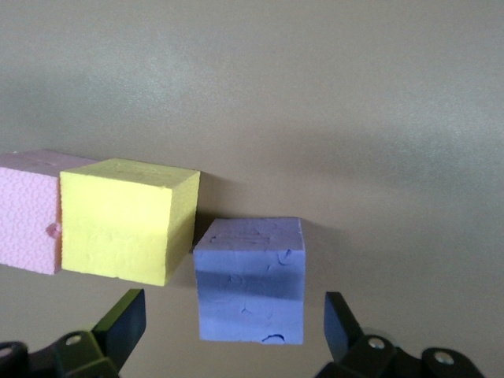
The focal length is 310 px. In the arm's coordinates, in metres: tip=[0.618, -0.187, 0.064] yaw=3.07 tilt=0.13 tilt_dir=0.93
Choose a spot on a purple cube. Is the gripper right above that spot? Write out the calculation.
Purple cube: at (250, 279)
Where the gripper would land: (237, 296)
Offset right in the image ≈ 0.008 m
Offset up in the image ≈ 0.012 m
Image right, in the arm's axes = (cos(yaw), sin(yaw)) = (cos(3.07), sin(3.07)) = (-0.997, 0.072)
Image up, in the arm's axes = (-sin(yaw), cos(yaw)) = (-0.072, -0.997)
Move = offset right · image right + offset up · image up = 0.008 · (-0.997, 0.072) + 0.012 · (-0.072, -0.997) = (-0.009, -0.011) m
Goal = tip + move = (0.618, -0.187) + (-0.009, -0.011) = (0.609, -0.198) m
Length of the move = √((-0.009)² + (-0.011)²) = 0.014 m
Lined up (within 0.02 m)? 0.014 < 0.02, so yes
